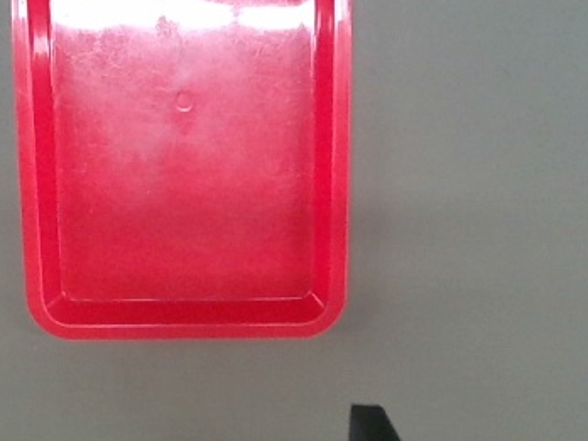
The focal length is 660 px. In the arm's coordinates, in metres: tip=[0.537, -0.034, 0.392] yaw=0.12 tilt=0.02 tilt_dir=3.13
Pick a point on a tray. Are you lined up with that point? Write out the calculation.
Tray: at (181, 48)
Spot straight below the gripper: (198, 199)
Error right in the picture ≈ -0.012 m
Error up in the picture ≈ 0.126 m
Picture right, in the arm's axes = (cos(yaw), sin(yaw)) = (cos(0.12), sin(0.12)) = (0.993, 0.120)
Picture up, in the arm's axes = (-sin(yaw), cos(yaw)) = (-0.120, 0.993)
Move = error right · picture right + error up · picture up = -0.012 · (0.993, 0.120) + 0.126 · (-0.120, 0.993) = (-0.027, 0.124) m
New position = tip + move = (0.537, -0.034) + (-0.027, 0.124) = (0.510, 0.090) m
Length of the move = √((-0.027)² + 0.124²) = 0.127 m
Lined up (within 0.02 m)? 0.127 ≥ 0.02, so no
